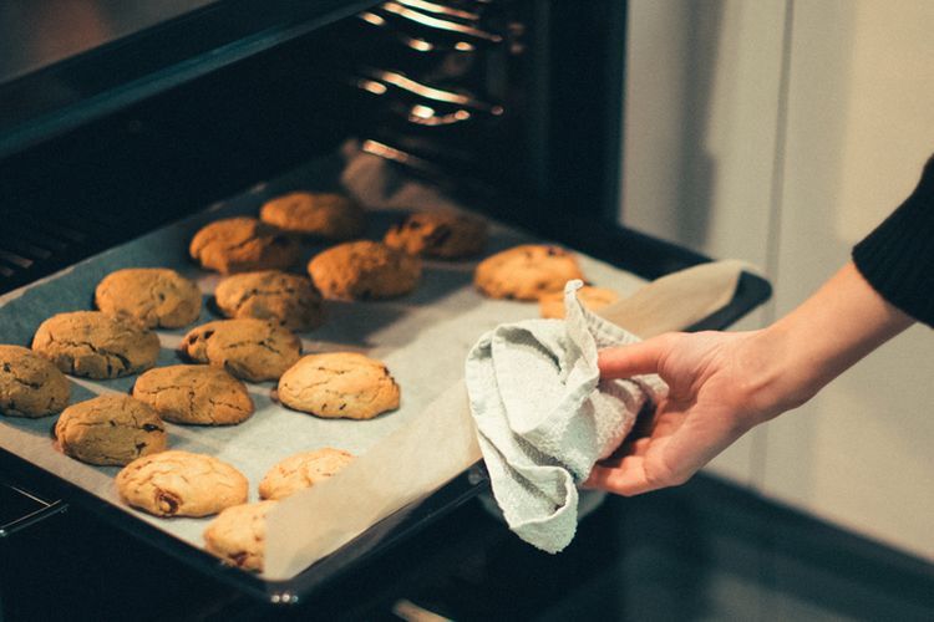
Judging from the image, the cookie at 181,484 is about 8.2 cm long.
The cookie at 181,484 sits 118.2 cm from the camera.
